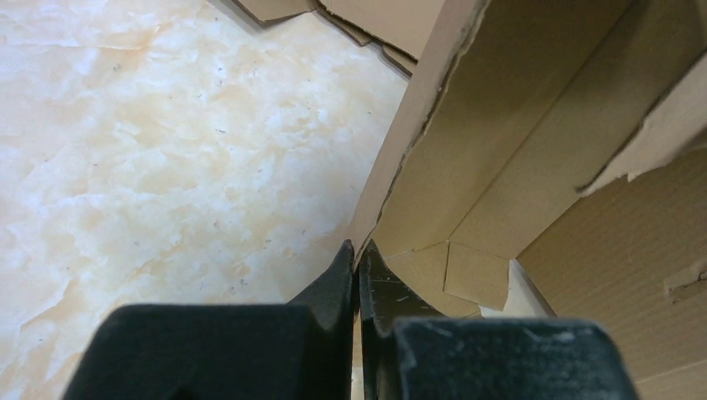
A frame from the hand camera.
Q1. Which is more close to camera, the spot at (603,378) or the spot at (338,256)?
A1. The spot at (603,378)

Q2. Which is more close to camera, the spot at (383,123) or the spot at (434,17)?
A2. The spot at (383,123)

Q3. Which is more close to camera, the spot at (147,319) or the spot at (456,162)?
A3. The spot at (147,319)

Q4. So how far away from us is the spot at (183,145) in this picture? I need it in inches.
A4. 9.1 inches

Q5. I'm wondering how far the spot at (434,17) is from the spot at (338,256). I need it in inches.
A5. 12.4 inches

Q6. I'm wondering how far the spot at (383,123) is from the spot at (147,319). I need it in inches.
A6. 10.4 inches

